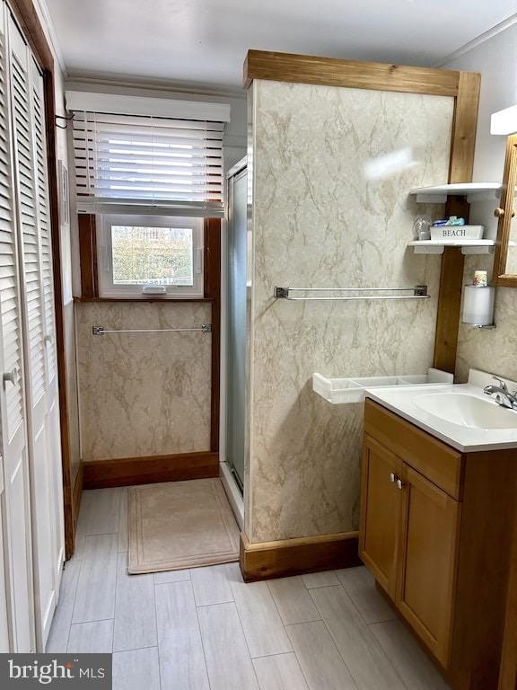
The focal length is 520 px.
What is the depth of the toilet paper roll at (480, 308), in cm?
216.0
